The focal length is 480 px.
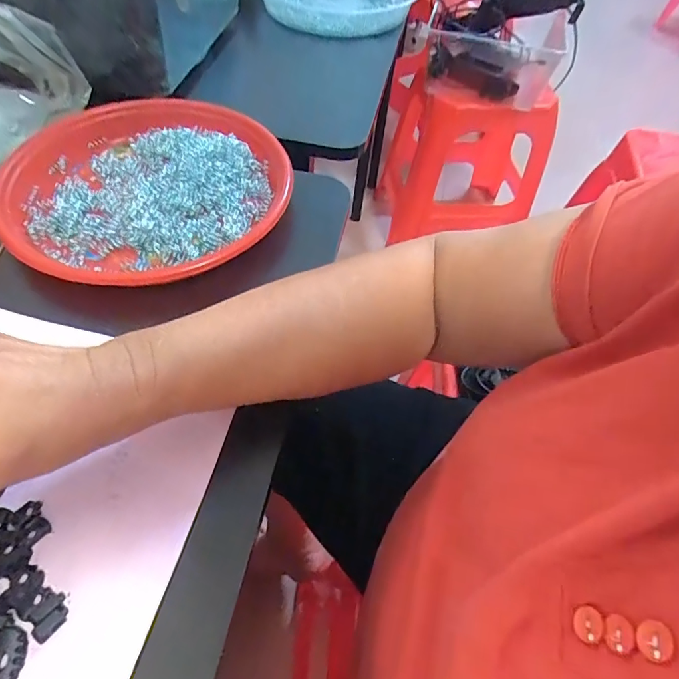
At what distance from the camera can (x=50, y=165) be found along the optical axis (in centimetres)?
41.9

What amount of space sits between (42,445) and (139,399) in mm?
44

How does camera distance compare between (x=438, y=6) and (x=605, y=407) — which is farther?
(x=438, y=6)

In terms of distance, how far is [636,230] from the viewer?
224 millimetres

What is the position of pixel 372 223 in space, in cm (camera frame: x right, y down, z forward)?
(11.0, -39.4, 160.0)

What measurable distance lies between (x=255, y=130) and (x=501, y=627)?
425 mm

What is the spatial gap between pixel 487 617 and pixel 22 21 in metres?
0.58

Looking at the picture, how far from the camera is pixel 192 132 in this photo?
432 mm

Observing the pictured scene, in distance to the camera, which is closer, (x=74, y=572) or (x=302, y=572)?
(x=74, y=572)

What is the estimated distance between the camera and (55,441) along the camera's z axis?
0.20 metres

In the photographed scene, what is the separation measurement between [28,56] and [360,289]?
41.7cm

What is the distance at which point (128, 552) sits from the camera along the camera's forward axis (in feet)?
0.85

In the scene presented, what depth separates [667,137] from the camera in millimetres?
1058

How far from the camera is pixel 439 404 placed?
50.0 cm

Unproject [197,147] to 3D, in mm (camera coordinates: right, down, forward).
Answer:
(-128, -173, 419)

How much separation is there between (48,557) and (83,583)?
24 mm

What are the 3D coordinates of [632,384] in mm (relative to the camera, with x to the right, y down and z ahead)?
(121, 18, 204)

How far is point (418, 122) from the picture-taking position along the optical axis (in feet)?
4.52

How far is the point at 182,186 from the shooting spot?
39.5cm

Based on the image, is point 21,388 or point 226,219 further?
point 226,219

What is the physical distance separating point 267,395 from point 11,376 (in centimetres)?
12.6

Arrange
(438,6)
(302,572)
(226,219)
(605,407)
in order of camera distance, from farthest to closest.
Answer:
(438,6) → (302,572) → (226,219) → (605,407)

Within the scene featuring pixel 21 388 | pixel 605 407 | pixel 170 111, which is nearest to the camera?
pixel 21 388
